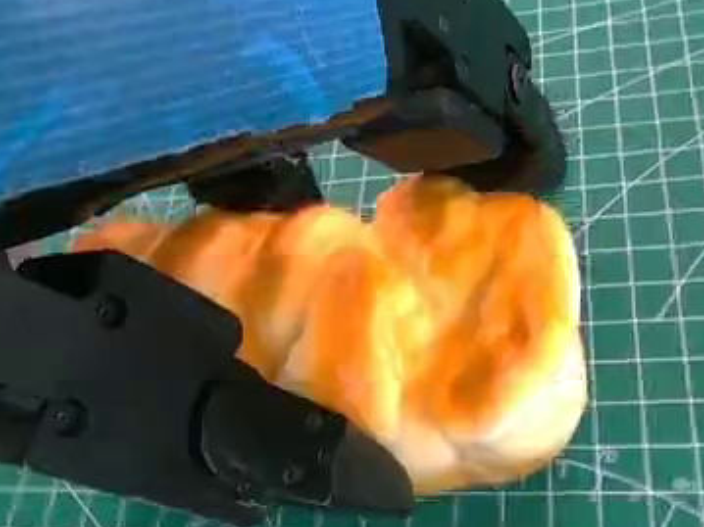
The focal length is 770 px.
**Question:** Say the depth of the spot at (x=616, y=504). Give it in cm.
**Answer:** 14.4 centimetres

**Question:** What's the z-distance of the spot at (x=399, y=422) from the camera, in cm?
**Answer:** 12.7 centimetres

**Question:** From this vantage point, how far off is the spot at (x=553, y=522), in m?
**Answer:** 0.145 metres

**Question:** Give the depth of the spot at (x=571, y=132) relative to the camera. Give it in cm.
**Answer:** 19.9 centimetres

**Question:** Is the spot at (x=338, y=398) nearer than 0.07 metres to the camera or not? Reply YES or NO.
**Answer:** NO

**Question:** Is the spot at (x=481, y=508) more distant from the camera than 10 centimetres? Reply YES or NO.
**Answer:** YES

